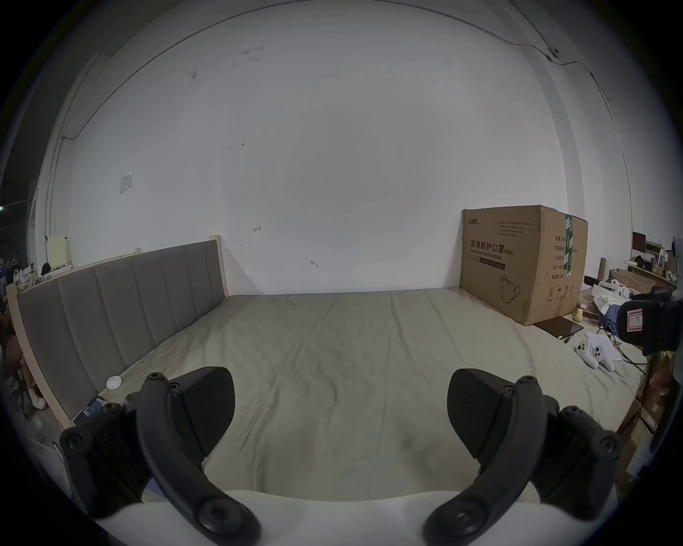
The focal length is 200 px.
Query: Check: the point at (249, 372) nearer than 40 cm to camera?
Result: no
Query: Tell me how far it is between the point at (270, 243) and the point at (384, 412).
Result: It comes to 103.5 cm.
Query: how far apart the point at (514, 328) and the point at (261, 215)
Result: roughly 137.1 cm
Query: Tell me how much more distant the point at (287, 303) is than the point at (384, 412).
Result: I'd say 65.7 cm.
Query: How much more distant than the point at (514, 328) is the point at (270, 243)?
Result: The gap is 53.0 cm.
Query: What's the straight distance from the point at (249, 372) over to the point at (287, 303)?
Result: Somewhere around 54.2 cm.
Query: Find the depth of the point at (439, 167).
Result: 101.3 cm.
